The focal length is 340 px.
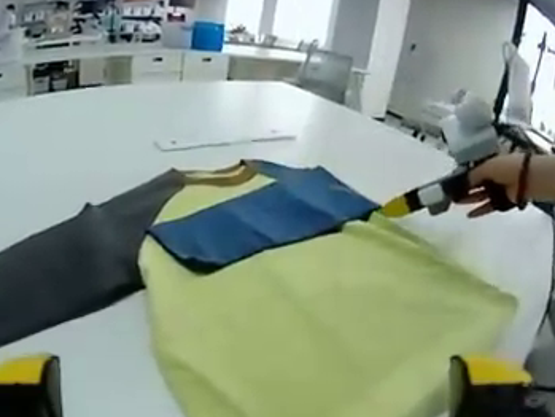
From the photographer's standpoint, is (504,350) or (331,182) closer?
(504,350)

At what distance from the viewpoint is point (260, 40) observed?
505.8 centimetres

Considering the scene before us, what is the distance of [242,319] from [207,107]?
0.673 metres

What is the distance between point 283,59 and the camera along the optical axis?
3.034 metres

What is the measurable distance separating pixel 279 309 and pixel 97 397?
0.538 feet

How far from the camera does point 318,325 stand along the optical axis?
10.67 inches

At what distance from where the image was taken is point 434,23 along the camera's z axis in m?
4.275

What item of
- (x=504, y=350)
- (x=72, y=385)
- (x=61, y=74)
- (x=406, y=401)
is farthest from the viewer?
(x=61, y=74)

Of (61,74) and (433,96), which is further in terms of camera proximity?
(433,96)

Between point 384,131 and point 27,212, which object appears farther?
point 384,131

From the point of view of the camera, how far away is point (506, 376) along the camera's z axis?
0.080 m

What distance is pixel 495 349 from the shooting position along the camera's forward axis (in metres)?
0.268

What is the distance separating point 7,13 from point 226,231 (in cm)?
646.8

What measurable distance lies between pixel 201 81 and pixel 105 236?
94.4 centimetres

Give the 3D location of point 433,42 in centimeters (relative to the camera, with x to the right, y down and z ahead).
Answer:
(247.8, -260.1, 440.5)

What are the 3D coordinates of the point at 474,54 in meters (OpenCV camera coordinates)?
(2.955, -2.275, 3.981)

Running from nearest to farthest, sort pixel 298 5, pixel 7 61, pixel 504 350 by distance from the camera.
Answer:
pixel 504 350 → pixel 7 61 → pixel 298 5

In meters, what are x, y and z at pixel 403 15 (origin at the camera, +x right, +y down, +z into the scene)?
(1.825, -2.737, 3.971)

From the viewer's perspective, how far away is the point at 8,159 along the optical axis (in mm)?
429

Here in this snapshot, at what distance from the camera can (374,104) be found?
4.471 metres

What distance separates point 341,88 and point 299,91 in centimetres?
181.6

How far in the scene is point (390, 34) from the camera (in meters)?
3.996

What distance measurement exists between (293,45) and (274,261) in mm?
5542
